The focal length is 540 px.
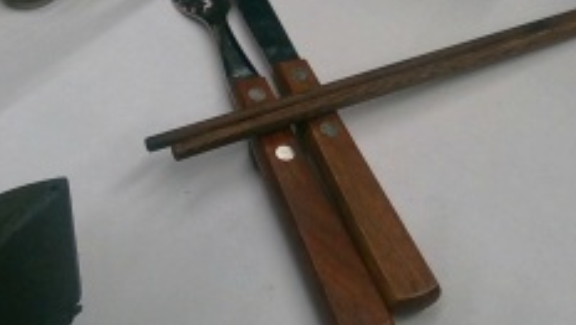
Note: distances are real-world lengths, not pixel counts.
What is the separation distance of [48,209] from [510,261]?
0.136m

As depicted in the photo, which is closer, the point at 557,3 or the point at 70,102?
the point at 70,102

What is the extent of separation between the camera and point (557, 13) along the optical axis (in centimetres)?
25.7

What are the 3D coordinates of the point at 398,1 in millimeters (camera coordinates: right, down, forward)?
(51, -74, 248)

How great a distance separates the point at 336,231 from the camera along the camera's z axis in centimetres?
14.9

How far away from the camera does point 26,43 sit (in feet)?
0.650

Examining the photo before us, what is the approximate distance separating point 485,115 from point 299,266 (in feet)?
0.327

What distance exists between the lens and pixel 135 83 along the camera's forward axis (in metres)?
0.192

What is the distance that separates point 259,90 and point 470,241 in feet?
0.274

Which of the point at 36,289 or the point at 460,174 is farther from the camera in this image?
the point at 460,174

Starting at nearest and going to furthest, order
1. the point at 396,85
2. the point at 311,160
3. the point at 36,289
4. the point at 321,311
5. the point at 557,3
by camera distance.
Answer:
the point at 36,289, the point at 321,311, the point at 311,160, the point at 396,85, the point at 557,3

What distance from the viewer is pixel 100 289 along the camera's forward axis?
0.142 m

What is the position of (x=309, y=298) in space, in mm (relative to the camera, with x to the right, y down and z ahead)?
(6, 37, 147)

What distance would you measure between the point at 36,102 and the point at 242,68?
2.79 inches

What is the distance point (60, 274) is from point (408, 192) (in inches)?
4.81

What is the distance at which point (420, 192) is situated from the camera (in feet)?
0.578

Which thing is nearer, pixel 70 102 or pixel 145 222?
pixel 145 222

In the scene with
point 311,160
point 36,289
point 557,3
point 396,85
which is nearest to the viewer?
point 36,289

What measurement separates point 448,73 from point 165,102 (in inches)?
4.19

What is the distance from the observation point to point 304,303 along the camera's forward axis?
5.75 inches

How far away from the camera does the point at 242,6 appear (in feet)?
0.725

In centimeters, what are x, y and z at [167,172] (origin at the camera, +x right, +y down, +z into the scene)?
(-3.8, 0.3, 16.9)

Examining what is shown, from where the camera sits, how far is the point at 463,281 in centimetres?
15.7
